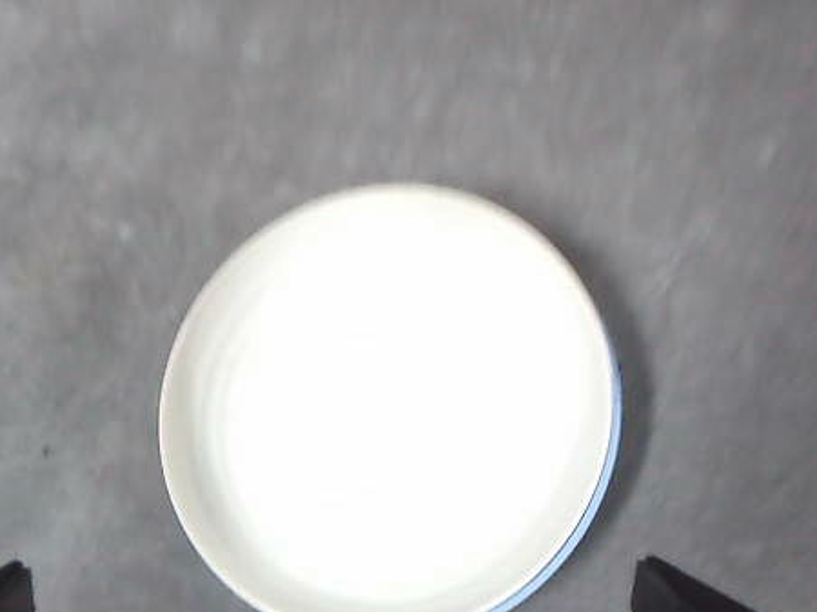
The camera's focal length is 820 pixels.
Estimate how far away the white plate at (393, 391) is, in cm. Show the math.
Actual size: about 20.4 cm
Edge pixels: (224, 582), (555, 250)
Size in pixels = sqrt((555 - 224)^2 + (582 - 250)^2) = 469 px
Distance = focal length * actual size / size in pixels = 820 * 20.4 / 469 = 35.7 cm
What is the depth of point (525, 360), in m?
0.361
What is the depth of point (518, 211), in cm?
38.9
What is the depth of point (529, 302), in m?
0.365
